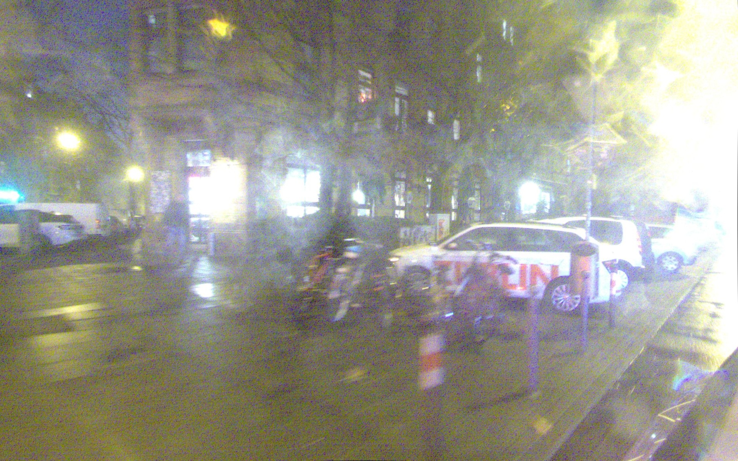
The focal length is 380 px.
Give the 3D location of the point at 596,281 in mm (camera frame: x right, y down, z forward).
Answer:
(3265, 750, 5353)

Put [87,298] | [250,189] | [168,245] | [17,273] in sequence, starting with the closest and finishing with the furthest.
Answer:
[87,298], [17,273], [168,245], [250,189]

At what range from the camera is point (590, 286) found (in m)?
5.04

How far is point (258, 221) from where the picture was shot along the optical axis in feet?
38.7

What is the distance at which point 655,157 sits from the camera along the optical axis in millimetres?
63994

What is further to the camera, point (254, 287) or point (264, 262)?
point (264, 262)

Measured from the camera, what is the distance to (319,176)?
1024cm

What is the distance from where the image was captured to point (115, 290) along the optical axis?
261 inches

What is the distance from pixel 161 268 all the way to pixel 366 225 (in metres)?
5.18

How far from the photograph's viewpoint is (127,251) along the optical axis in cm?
1329

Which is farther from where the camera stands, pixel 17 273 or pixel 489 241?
pixel 17 273

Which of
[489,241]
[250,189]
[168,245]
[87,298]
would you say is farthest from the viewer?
[250,189]

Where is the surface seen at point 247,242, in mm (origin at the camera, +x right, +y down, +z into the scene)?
(-3677, 505, 12041)

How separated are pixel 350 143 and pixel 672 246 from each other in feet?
34.7

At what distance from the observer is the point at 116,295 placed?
619cm

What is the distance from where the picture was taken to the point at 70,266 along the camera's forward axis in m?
9.67

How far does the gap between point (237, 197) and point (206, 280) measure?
5.05 metres

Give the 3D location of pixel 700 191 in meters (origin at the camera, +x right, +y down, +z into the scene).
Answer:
(48.59, -4.84, 55.09)

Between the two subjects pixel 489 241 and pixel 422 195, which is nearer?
pixel 489 241

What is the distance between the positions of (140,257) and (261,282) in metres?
5.86

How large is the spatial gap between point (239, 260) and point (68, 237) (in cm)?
785

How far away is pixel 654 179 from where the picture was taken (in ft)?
211

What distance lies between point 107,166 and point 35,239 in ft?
92.1
